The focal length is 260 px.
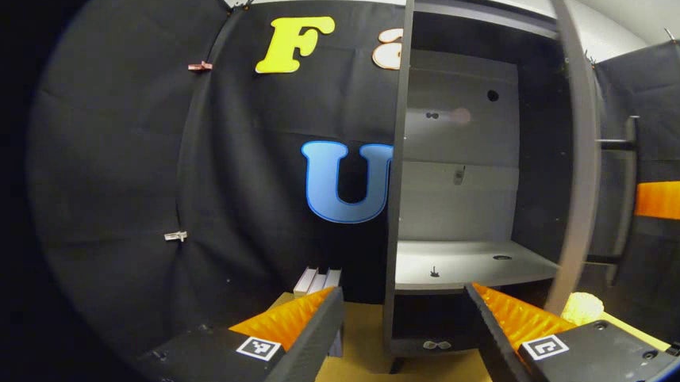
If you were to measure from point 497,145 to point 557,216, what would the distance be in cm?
30.1

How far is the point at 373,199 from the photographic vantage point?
0.836 meters

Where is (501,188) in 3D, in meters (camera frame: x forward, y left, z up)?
(0.602, -0.443, 0.001)

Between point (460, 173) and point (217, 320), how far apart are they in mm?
1281

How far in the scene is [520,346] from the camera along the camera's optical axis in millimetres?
61

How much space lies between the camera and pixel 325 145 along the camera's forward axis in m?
0.846

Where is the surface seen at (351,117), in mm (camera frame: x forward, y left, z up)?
(834, -31, 282)

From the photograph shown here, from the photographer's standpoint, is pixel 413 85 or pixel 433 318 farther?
pixel 413 85

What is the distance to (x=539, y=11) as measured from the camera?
0.932ft

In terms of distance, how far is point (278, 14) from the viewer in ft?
2.741

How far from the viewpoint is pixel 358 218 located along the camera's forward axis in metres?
0.849

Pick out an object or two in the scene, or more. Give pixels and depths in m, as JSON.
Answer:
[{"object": "cabinet", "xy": [451, 173], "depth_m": 0.624}]

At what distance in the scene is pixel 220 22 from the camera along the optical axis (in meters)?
0.831

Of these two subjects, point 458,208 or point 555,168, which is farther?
point 458,208

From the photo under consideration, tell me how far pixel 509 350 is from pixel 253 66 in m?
1.093

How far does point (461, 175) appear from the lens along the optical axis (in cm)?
62.0

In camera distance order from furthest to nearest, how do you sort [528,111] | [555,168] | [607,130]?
[607,130] > [528,111] > [555,168]

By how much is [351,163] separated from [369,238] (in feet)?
0.959
